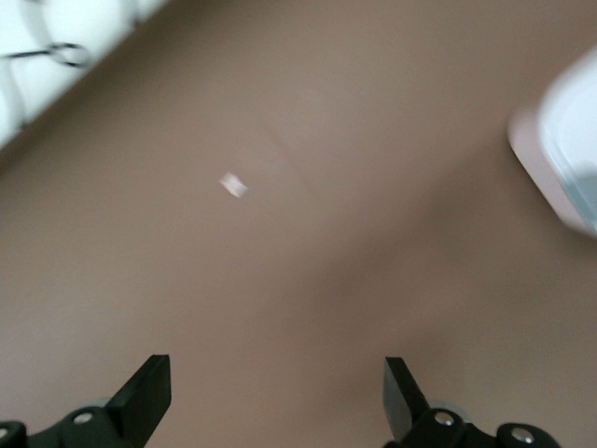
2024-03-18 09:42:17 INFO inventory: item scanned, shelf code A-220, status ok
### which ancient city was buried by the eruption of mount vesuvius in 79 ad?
pompeii

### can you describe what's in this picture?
a blurry view of a brown surface with a small pale scrap on it, two black gripper fingers at the bottom, a rounded white and pinkish object at the right edge, and a bright area with a dark thin loop in the top left corner.

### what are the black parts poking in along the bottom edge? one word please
gripper

### How distant is the spot at <82, 269> from the small pale scrap @ <234, 186>? (in millimeters) Just the number.
300

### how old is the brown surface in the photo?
can't tell from the photo

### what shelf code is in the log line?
A-220

